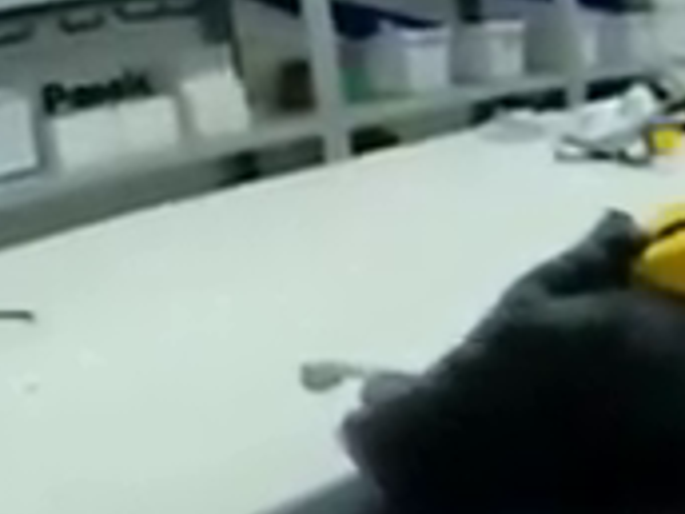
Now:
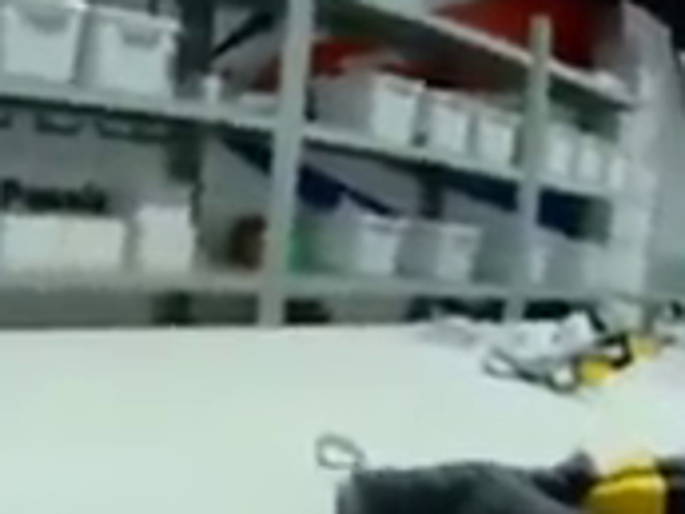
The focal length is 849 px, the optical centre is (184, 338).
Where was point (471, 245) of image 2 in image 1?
[519, 39]
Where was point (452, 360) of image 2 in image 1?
[521, 154]
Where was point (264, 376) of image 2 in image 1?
[341, 209]
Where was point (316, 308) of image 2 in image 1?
[381, 134]
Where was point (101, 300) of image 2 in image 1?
[167, 176]
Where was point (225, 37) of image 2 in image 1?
out of view
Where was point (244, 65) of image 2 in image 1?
out of view
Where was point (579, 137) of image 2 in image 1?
out of view
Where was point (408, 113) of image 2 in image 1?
out of view
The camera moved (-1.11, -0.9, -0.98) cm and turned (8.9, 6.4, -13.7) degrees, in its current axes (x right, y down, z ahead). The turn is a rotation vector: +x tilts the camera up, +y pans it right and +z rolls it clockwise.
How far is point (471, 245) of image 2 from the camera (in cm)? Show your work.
Same point in image 1: (519, 39)
Lens distortion: too large to triangulate
Depth by eye ≈ 385.3 cm
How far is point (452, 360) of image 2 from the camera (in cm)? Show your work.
Same point in image 1: (521, 154)
Lens distortion: too large to triangulate
Depth by eye ≈ 139.2 cm
